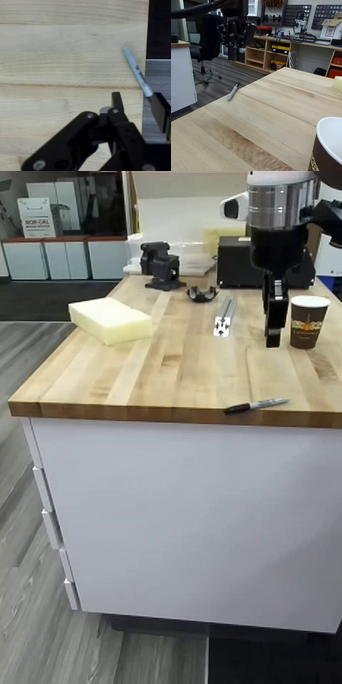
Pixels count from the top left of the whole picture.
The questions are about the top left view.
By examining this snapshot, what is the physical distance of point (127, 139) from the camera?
0.087 metres

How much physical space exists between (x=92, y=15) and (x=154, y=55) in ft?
2.997

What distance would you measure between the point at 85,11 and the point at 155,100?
0.616ft

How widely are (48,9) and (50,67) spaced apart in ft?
0.304

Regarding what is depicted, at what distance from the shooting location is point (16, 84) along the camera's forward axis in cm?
33.6

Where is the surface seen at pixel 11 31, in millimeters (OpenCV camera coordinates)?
(-124, -91, 310)

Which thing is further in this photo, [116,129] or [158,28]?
[158,28]

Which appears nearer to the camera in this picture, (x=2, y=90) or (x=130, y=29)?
(x=130, y=29)

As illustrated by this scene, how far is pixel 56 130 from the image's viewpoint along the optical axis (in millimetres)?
345

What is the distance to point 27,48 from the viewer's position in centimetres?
31.1

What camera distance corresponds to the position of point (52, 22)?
0.950 ft

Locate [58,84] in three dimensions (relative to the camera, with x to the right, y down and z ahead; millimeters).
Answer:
(-47, -2, 317)

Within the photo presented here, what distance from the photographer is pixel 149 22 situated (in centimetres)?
103.1

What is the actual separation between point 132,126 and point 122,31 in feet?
0.670

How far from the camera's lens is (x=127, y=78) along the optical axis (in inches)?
11.25

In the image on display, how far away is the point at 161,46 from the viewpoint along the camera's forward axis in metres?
1.051

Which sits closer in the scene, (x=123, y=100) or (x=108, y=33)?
(x=108, y=33)
